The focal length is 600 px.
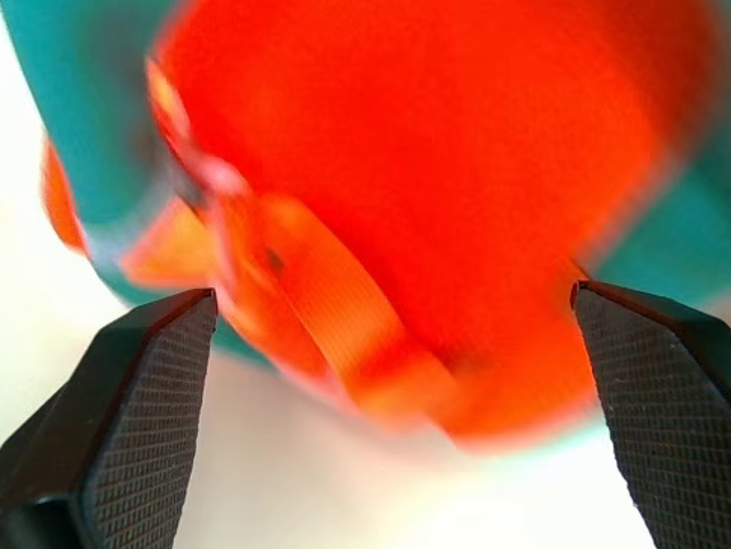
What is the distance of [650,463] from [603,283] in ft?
0.105

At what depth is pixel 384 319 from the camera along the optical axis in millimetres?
132

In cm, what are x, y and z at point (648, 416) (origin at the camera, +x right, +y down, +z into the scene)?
(3.9, 1.9, 8.3)

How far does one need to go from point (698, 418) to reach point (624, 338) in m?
0.021

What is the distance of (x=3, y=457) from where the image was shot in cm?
6.2

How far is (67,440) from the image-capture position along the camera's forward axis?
6.1 cm

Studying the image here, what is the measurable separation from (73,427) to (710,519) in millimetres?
72

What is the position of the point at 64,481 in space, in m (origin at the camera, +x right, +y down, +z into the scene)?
(-0.029, 0.020, 0.056)

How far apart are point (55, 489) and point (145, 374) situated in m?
0.018

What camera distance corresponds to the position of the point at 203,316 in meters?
0.096

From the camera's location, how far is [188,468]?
9.1 centimetres

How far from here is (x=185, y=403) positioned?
8.8cm

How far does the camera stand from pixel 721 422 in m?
0.067

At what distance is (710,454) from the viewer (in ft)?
0.225

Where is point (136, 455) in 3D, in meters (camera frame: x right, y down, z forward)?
(-0.026, 0.021, 0.068)

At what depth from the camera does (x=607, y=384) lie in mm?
97
